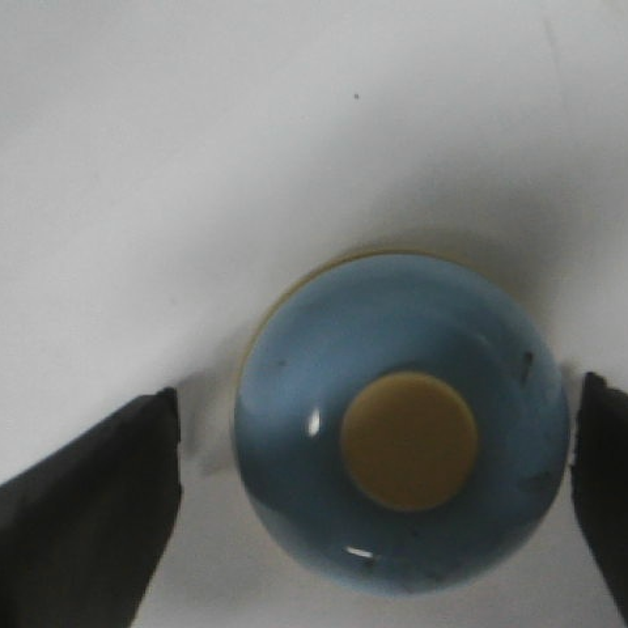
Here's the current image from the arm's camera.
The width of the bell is 2.2 inches.
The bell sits 3.7 inches from the camera.
